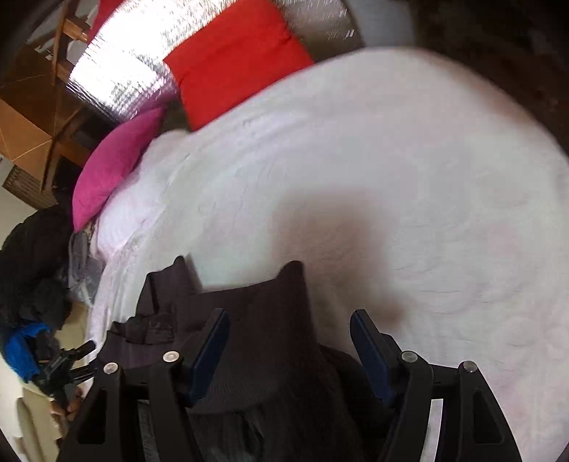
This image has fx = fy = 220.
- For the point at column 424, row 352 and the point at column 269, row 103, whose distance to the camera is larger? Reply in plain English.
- The point at column 269, row 103 is further.
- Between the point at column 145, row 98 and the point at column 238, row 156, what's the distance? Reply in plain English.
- They're about 70.4 centimetres apart.
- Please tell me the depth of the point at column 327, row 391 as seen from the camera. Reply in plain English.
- Its depth is about 10.2 centimetres.
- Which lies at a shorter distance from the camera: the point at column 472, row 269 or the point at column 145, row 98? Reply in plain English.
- The point at column 472, row 269 sits closer.
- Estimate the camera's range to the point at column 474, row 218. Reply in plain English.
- The point at column 474, row 218 sits about 13.2 centimetres away.
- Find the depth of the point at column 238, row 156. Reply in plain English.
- Somewhere near 32.9 centimetres.
